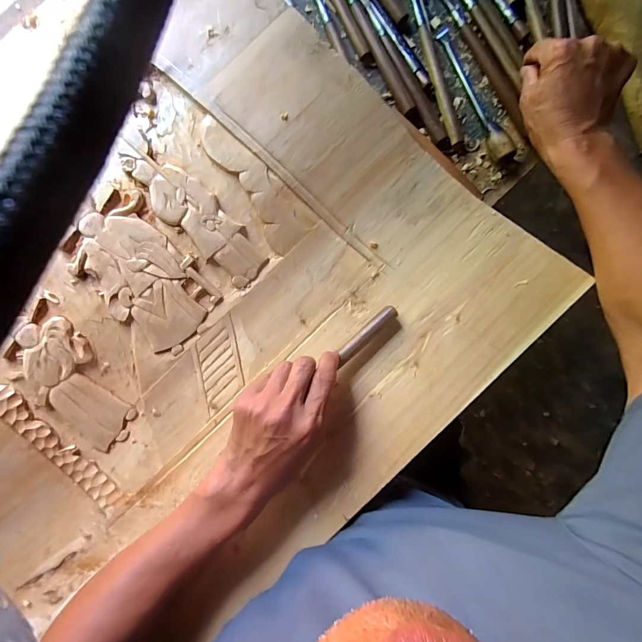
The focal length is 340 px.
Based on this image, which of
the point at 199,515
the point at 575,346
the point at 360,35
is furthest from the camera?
the point at 575,346

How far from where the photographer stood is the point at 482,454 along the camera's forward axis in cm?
91.1

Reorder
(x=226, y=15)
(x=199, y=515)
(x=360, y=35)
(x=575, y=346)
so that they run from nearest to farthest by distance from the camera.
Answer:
1. (x=199, y=515)
2. (x=226, y=15)
3. (x=360, y=35)
4. (x=575, y=346)

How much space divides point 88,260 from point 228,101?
22.6 centimetres

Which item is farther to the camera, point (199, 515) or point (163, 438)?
point (163, 438)

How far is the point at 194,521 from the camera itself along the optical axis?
0.316 meters

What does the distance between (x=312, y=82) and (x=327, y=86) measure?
1.7 cm

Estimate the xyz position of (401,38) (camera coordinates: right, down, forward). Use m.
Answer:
(0.103, -0.363, 0.438)

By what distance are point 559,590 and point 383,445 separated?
0.193 meters

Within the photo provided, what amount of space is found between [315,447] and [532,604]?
0.229 metres

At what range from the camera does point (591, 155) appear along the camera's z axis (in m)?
0.335

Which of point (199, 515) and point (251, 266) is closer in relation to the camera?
point (199, 515)

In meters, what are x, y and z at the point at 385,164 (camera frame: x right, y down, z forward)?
(0.075, -0.181, 0.394)

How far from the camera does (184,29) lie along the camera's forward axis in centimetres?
36.3

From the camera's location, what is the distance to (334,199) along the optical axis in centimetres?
39.0

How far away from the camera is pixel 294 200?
0.385 metres

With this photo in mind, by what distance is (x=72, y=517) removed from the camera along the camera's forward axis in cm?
39.6

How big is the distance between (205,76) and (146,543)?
470mm

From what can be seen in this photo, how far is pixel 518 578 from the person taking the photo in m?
0.207

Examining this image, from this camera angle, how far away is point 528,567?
0.210 metres

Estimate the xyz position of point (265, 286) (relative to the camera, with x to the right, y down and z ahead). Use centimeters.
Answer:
(-6.4, -3.9, 39.4)

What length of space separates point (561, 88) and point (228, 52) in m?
0.344
